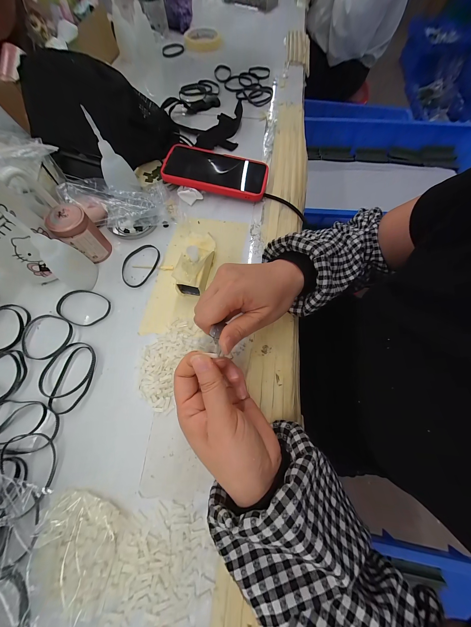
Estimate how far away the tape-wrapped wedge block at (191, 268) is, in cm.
27.7
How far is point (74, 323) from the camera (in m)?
0.27
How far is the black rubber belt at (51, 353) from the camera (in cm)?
25.6
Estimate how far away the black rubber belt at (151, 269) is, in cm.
29.7
